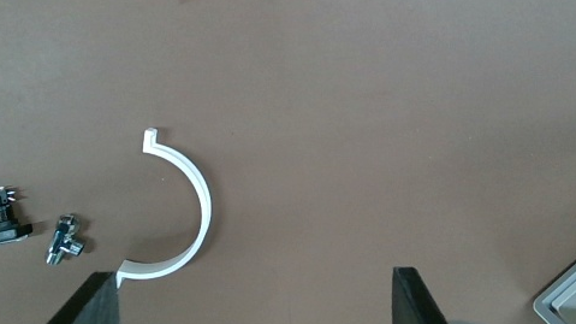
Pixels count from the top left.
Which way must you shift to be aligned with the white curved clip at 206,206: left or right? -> With respect to the fingers, the white curved clip at 206,206 is located on the left.
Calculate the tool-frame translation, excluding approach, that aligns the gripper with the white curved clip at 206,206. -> To center the white curved clip at 206,206 on the tool axis, the gripper moves 84 mm left and 90 mm down.
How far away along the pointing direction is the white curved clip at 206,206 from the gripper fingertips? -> To be level with the white curved clip at 206,206, the gripper must still advance 373 mm.
